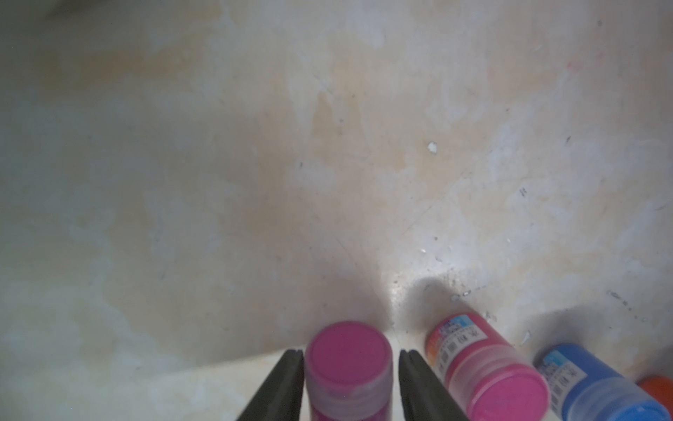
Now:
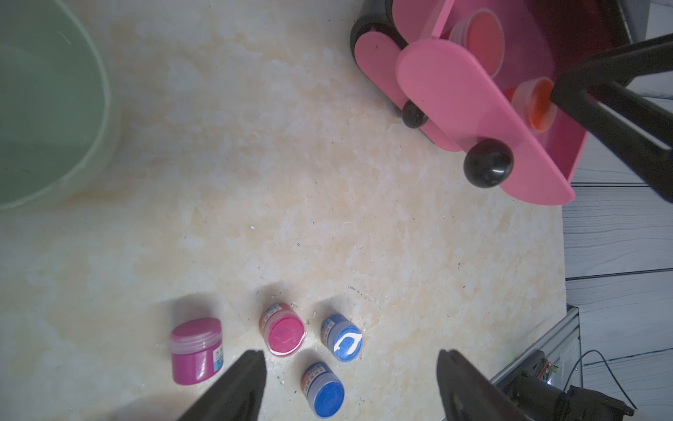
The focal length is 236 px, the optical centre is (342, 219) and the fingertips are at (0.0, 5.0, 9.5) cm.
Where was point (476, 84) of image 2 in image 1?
out of view
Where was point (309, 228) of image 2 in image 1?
[555, 155]
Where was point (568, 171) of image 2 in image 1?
out of view
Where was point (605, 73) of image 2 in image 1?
out of view
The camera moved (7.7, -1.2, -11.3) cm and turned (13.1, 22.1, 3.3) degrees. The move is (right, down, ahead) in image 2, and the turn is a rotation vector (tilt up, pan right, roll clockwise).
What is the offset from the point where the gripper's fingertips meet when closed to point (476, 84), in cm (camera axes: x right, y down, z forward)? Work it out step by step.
Match in image 1: out of view, so can't triangulate
Depth by eye ≈ 13.2 cm
Right of the camera ≈ 7.5 cm
Down from the camera ≈ -7.1 cm
From the fingertips = (right, down, depth) − fingertips = (7.5, -7.1, 13.2) − (0.0, 5.0, 9.5) = (7.5, -12.1, 3.7) cm
Between the fingers? no
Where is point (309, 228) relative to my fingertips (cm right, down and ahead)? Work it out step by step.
Match in image 1: (555, 155)
Lens distortion: small
Without the rotation = (555, 155) rotated by (-13.1, -22.1, -3.3) degrees = (422, 211)
Parallax in x = 422 − 309 = 113 px
Pixels from centre = 422 − 342 = 80 px
Depth = (focal length × move right − pixels from centre × move ahead) / parallax = (236 × 7.7 − 80 × (-11.3)) / 113 = (1817.2 − (-904)) / 113 = 2721.2 / 113 = 24.1 cm
Right of the camera = (x − centre x) × depth / focal length = (309 − 342) × 24.1 / 236 = -3.4 cm
Down from the camera = (y − centre y) × depth / focal length = (228 − 219) × 24.1 / 236 = 0.9 cm
From the fingertips = (right, down, depth) − fingertips = (-3.4, 0.9, 24.1) − (0.0, 5.0, 9.5) = (-3.4, -4.1, 14.6) cm
Between the fingers? no
